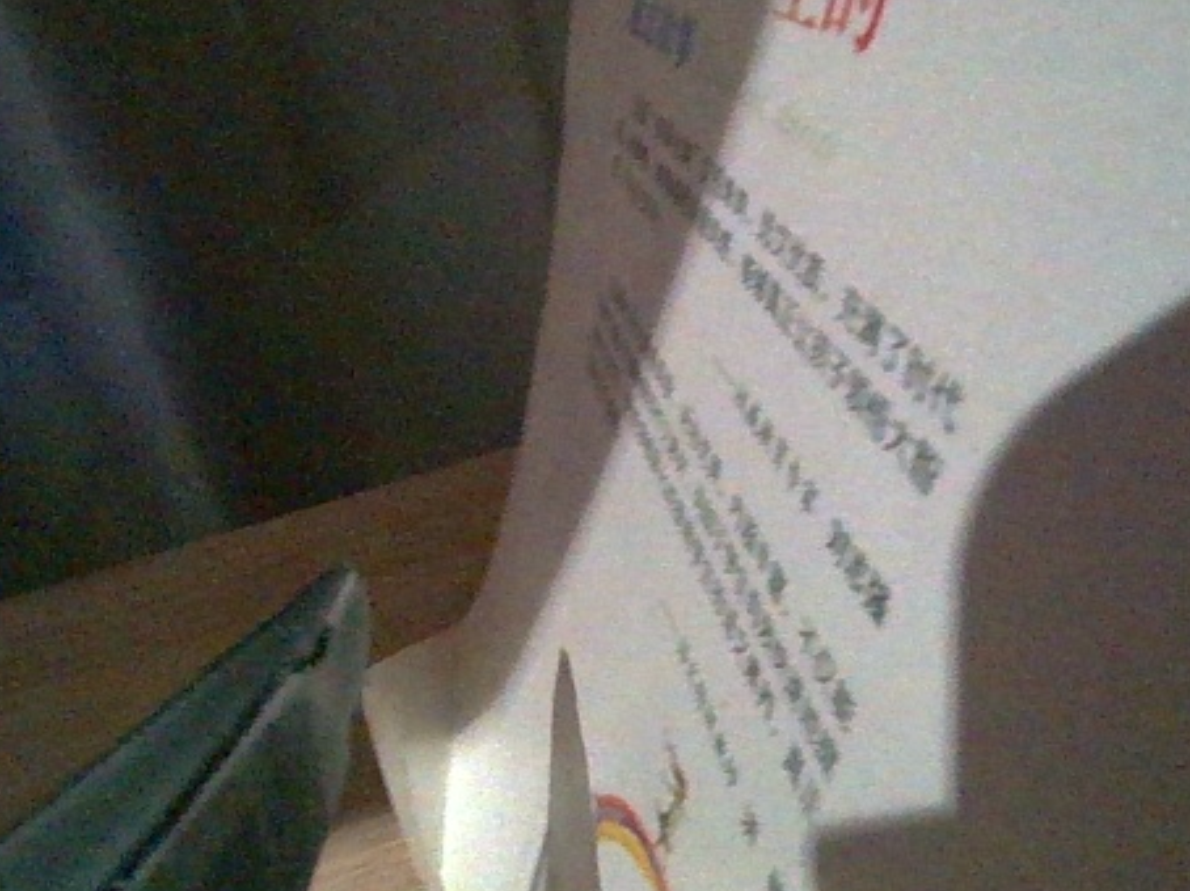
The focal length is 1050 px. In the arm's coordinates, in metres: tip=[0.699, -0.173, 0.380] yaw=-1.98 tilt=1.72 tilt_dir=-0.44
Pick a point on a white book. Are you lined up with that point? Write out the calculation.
White book: at (947, 271)
Where the gripper would land if lowered vertically: (722, 610)
Gap right in the picture: about 0.020 m
Gap up in the picture: about -0.018 m, after correcting for the viewing angle (in raw pixels, the point is above the landing spot)
Picture right, in the arm's axes = (cos(yaw), sin(yaw)) = (cos(-1.98), sin(-1.98)) = (-0.398, -0.917)
Picture up, in the arm's axes = (-sin(yaw), cos(yaw)) = (0.917, -0.398)
Move = gap right * picture right + gap up * picture up = 0.020 * (-0.398, -0.917) + (-0.018) * (0.917, -0.398) = (-0.024, -0.011) m
Target = tip + move = (0.699, -0.173) + (-0.024, -0.011) = (0.675, -0.184) m
Length of the move = sqrt((-0.024)^2 + (-0.011)^2) = 0.026 m
Lined up (within 0.02 m)? 0.026 >= 0.02, so no
